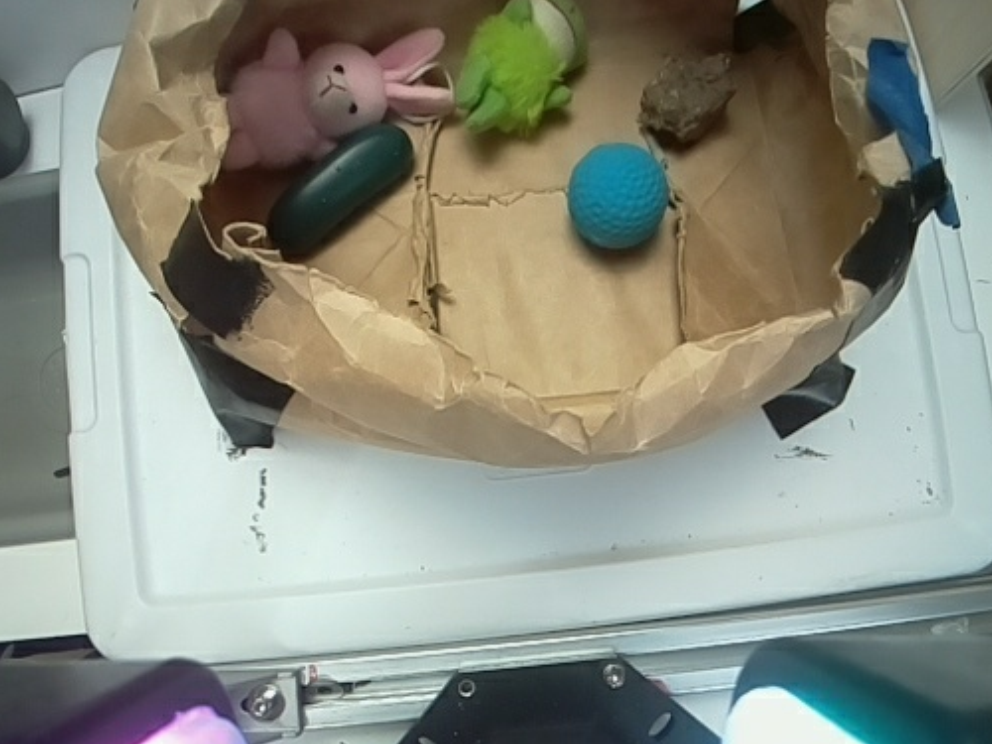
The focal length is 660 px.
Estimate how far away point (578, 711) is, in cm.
25.1
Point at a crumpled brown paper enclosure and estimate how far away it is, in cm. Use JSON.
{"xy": [457, 379], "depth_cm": 15.8}
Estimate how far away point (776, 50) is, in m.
0.26
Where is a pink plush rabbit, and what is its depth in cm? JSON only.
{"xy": [312, 94], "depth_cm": 25.1}
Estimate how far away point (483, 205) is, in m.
0.28
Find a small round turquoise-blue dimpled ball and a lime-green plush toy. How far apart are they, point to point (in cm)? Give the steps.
Small round turquoise-blue dimpled ball: at (618, 199), depth ≈ 24.3 cm
Lime-green plush toy: at (526, 62), depth ≈ 25.6 cm
Offset across the image ≈ 7.0 cm
Depth offset = 25.6 - 24.3 = 1.3 cm
Distance = sqrt(offset across the image^2 + depth offset^2) = sqrt(7.0^2 + 1.3^2) = 7.1 cm
